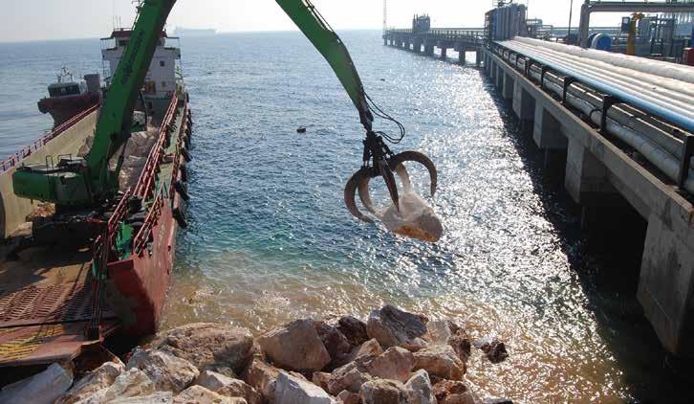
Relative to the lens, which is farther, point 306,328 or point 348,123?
point 348,123

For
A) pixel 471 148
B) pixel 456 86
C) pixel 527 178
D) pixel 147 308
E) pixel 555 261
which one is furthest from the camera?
pixel 456 86

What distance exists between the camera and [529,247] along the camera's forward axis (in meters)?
19.1

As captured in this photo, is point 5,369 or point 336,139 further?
point 336,139

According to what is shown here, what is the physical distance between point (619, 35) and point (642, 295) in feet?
191

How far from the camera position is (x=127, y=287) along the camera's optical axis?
1236 cm

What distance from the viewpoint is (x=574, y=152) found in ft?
69.0

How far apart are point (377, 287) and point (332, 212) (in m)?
7.21

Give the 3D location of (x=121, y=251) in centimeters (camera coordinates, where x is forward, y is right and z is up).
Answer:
(1330, -536, -117)

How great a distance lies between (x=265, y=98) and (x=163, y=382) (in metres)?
56.0

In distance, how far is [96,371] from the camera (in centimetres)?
952

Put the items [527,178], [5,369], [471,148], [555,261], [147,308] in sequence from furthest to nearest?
[471,148], [527,178], [555,261], [147,308], [5,369]

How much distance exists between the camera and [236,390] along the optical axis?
938 centimetres

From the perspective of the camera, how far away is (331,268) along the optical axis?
59.2 feet

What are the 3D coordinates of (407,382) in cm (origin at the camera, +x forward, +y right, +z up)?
(958, 104, -309)

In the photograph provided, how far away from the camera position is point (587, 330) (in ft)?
46.1

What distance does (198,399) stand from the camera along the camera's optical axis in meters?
8.56

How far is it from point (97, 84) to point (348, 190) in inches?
1512

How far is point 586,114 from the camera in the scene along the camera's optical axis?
20.4 m

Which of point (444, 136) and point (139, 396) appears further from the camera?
point (444, 136)

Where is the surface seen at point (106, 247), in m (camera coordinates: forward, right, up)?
(12.25, -5.27, -0.99)

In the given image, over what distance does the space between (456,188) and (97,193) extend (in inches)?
625

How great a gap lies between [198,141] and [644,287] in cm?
3291
